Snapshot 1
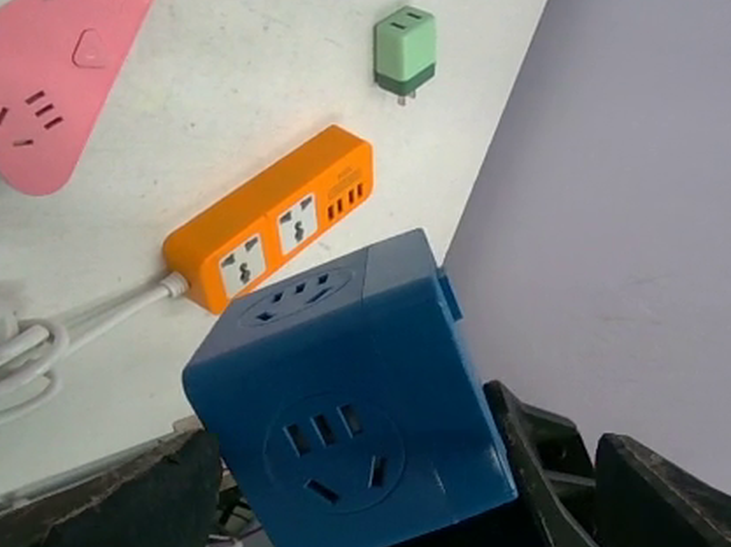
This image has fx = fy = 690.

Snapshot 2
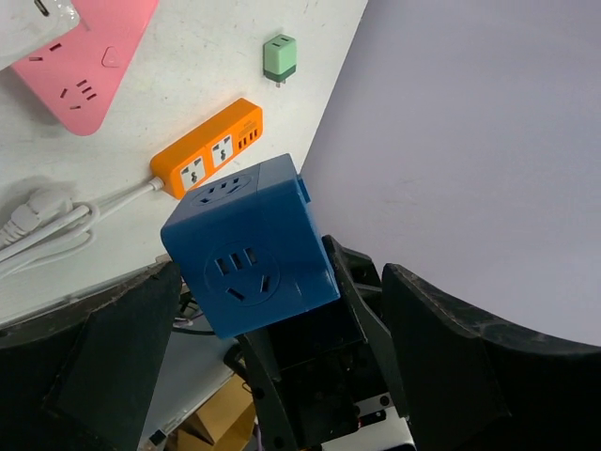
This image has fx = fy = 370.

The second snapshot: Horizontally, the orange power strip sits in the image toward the left.
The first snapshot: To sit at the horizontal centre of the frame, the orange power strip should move right.
